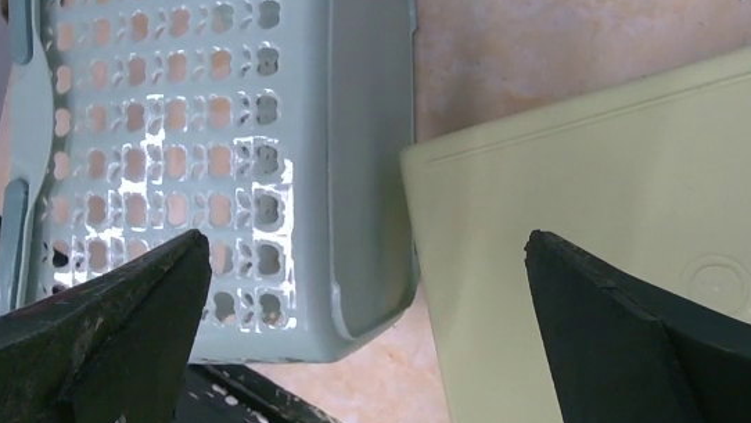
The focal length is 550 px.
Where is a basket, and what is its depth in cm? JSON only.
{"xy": [205, 119], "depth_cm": 24.6}
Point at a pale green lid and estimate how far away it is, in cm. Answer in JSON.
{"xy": [635, 246], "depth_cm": 24.0}
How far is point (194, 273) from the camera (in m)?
0.14
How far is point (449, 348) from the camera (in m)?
0.28
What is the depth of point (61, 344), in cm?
7.8
